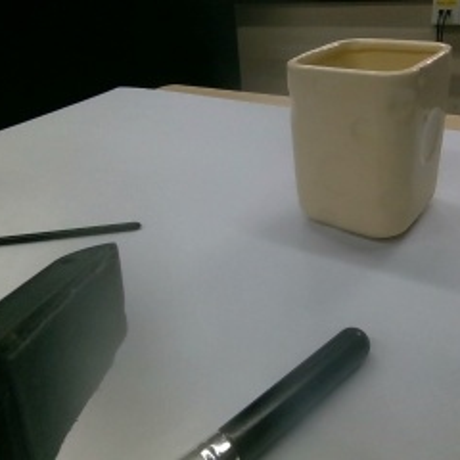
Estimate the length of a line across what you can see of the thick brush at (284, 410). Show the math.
Actual size ≈ 1.8 cm
Edges: (267, 389), (296, 425)
Size in pixels = √((296 − 267)² + (425 − 389)²) = 46 px
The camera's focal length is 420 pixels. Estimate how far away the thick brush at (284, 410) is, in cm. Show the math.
Depth = focal length × actual size / size in pixels = 420 × 1.8 / 46 = 16.4 cm
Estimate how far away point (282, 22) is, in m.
1.575
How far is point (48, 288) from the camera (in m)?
0.070
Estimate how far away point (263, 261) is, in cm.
26.7
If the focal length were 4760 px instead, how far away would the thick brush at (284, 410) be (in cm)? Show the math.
Depth = focal length × actual size / size in pixels = 4760 × 1.8 / 46 = 186.3 cm
